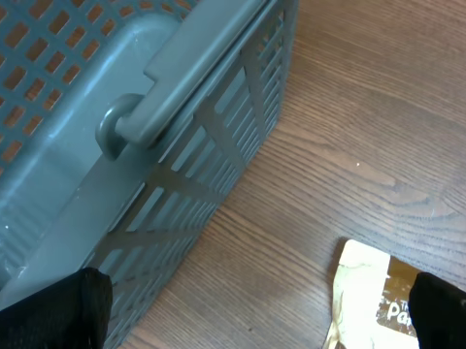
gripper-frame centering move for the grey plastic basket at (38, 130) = 0.258 m to the left and 0.043 m down
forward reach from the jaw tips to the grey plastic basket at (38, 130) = 0.284 m
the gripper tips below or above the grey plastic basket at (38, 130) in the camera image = below
